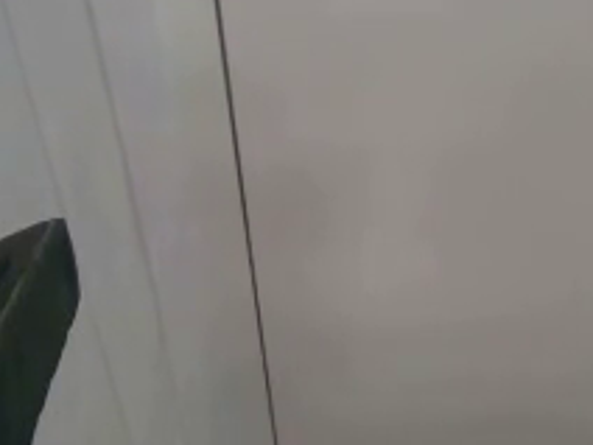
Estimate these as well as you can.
Query: Out of point (348, 264) and point (149, 174), which one is the farther away?
[A] point (348, 264) [B] point (149, 174)
Result: [A] point (348, 264)
Query: Need to know if point (65, 412) is further from the camera than point (264, 82).
[A] Yes [B] No
Result: [B] No
Query: Give the depth of point (555, 258) relative to the camera.
[A] 28.7 cm [B] 60.6 cm
Result: [B] 60.6 cm
Query: How far back from the lens is point (365, 342)?
[A] 124.3 cm [B] 65.3 cm
Result: [B] 65.3 cm
Query: how far apart point (555, 258) and point (149, 174)
[A] 28.8 cm [B] 15.6 cm [C] 52.8 cm [D] 8.5 cm
Result: [A] 28.8 cm
